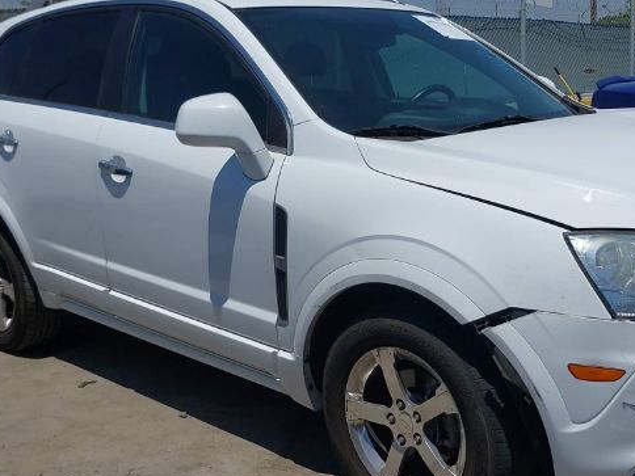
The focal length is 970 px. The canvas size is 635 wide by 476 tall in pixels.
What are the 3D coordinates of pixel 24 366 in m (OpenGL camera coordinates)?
(-1.50, -0.66, -5.13)

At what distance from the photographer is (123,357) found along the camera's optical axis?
5194 mm

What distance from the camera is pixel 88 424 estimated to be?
432 cm

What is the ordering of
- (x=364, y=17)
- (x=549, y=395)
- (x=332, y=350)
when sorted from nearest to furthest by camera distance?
(x=549, y=395), (x=332, y=350), (x=364, y=17)

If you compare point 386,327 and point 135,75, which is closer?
point 386,327

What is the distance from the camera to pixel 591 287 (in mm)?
2633

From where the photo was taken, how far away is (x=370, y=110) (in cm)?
357

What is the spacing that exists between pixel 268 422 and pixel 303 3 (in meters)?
1.79

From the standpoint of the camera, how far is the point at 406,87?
3877mm

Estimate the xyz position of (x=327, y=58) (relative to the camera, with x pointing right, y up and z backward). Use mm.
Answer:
(40, 696, -3786)

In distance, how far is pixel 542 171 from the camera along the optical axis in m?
2.90

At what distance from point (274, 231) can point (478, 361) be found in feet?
2.96

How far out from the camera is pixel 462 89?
398 centimetres

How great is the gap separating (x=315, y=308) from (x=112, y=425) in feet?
4.86

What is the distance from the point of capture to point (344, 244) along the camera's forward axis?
10.3ft

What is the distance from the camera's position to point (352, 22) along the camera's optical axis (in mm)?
4089

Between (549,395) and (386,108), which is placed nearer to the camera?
(549,395)

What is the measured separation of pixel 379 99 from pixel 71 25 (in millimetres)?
1804

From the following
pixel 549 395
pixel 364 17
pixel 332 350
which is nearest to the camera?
pixel 549 395

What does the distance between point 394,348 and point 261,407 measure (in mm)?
1493

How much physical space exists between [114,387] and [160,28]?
5.70 feet

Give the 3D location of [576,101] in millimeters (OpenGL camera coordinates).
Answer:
(1166, 616, -4315)

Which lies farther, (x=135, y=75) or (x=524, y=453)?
(x=135, y=75)
